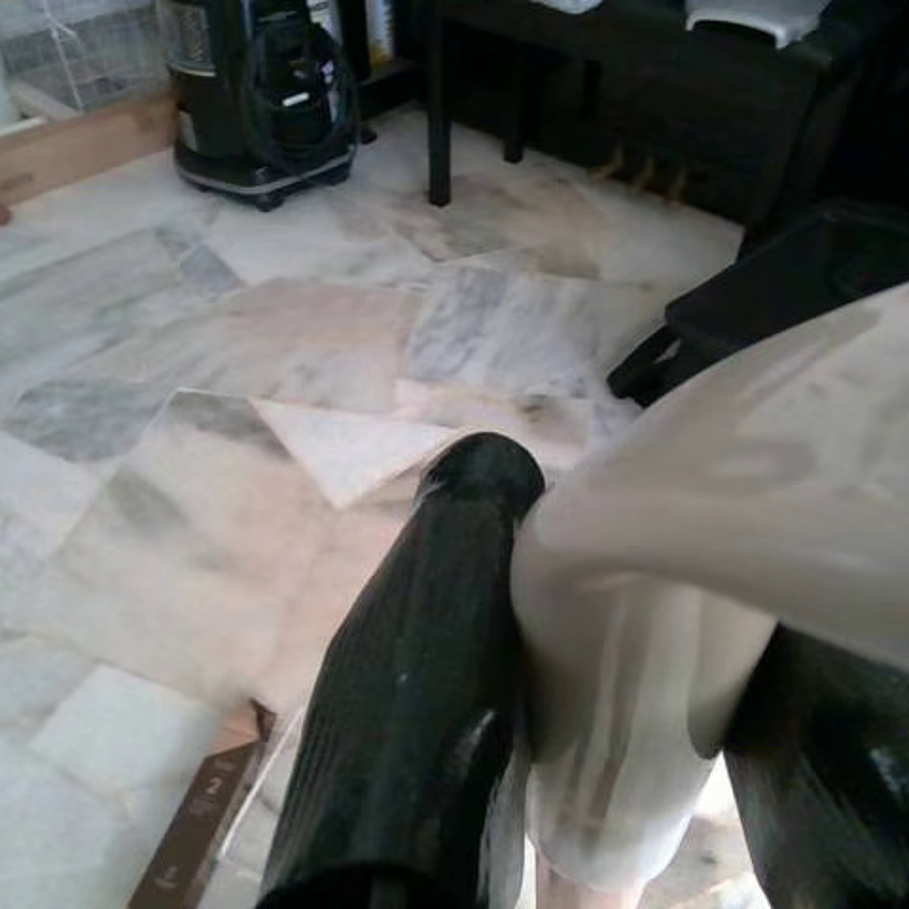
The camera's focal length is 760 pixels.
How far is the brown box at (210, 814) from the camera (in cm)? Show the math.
Real size ≈ 4.8 cm
Edges: (184, 801), (230, 824)
Size in the image = √((230 - 184)² + (824 - 801)²) = 51 px
Depth = focal length · real size / size in the image = 760 · 4.8 / 51 = 71.5 cm
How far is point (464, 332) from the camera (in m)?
1.277
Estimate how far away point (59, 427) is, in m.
1.078
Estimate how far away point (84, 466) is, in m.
1.030
